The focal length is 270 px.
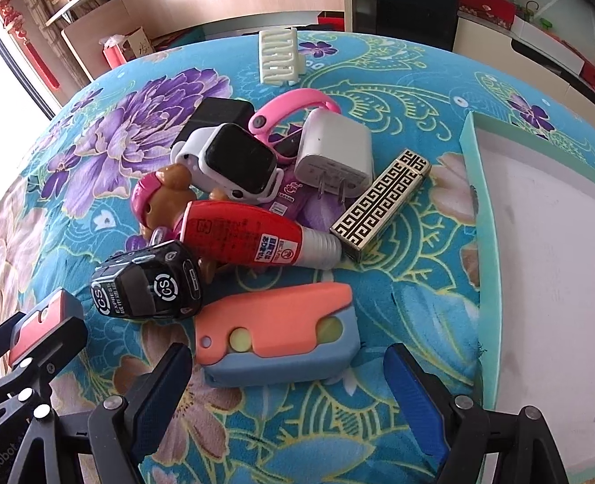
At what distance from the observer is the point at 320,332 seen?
0.341ft

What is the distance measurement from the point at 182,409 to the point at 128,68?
491 millimetres

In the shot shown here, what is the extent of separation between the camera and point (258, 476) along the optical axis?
8.9cm

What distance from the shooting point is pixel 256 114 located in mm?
141

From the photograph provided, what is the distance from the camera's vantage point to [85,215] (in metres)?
0.17

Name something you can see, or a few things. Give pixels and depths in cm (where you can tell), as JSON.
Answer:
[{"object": "gold patterned bar", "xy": [381, 201], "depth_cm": 14.0}, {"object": "cream comb-like clip", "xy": [278, 56], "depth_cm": 18.4}, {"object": "black toy car", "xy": [149, 285], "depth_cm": 9.4}, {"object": "teal-rimmed white tray", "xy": [554, 278]}, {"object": "red tube", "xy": [252, 236], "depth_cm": 11.3}, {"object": "white smartwatch", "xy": [236, 160], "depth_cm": 13.1}]

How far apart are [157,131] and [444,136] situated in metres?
0.24

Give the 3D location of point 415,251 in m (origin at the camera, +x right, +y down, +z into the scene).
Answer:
(0.064, 0.004, 0.138)

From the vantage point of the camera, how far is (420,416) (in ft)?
0.23

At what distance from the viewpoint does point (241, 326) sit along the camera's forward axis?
0.11 meters

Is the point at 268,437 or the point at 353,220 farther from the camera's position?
the point at 353,220

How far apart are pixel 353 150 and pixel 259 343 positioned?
110 millimetres

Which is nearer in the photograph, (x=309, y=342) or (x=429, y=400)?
(x=429, y=400)

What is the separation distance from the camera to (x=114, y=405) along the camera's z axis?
57mm

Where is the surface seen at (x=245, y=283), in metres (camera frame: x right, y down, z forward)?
(-0.027, 0.021, 0.138)

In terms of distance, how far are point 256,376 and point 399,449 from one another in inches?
2.95

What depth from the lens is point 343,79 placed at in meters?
0.21

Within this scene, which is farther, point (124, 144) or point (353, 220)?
point (124, 144)
